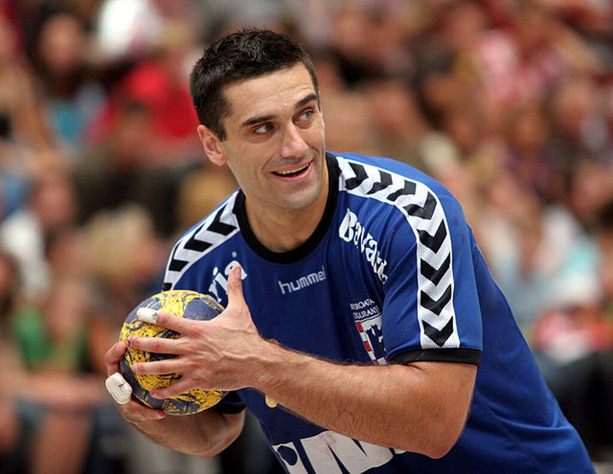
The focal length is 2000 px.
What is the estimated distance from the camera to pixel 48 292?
49.7 feet

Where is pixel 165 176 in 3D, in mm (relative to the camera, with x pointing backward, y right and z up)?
(-18219, -1287, 549)

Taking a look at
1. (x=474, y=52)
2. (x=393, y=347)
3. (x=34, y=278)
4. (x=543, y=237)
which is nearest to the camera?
(x=393, y=347)

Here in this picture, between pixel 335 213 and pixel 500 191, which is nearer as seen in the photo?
pixel 335 213

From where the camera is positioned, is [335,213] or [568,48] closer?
[335,213]

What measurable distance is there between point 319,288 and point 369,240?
45 cm

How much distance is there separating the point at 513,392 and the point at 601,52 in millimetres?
21427

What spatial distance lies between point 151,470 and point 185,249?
6.28 metres

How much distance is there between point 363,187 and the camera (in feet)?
26.2

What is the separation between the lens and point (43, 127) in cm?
1912

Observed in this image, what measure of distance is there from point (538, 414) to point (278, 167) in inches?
59.8

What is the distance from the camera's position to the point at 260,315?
8164 millimetres

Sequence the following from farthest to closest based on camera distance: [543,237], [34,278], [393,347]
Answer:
[543,237] > [34,278] > [393,347]

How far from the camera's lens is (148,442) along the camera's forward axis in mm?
14648

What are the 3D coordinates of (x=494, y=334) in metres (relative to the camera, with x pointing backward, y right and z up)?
(-7.98, 0.75, -0.39)

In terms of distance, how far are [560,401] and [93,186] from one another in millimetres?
5176

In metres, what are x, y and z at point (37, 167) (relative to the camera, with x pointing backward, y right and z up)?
(-18.23, -2.46, 0.64)

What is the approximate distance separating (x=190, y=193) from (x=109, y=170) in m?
1.55

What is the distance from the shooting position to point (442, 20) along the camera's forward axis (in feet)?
84.6

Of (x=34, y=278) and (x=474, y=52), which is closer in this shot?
(x=34, y=278)

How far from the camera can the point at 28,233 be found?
17.2 meters

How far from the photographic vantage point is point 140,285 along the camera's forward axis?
51.6ft

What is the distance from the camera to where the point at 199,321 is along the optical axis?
6910 millimetres
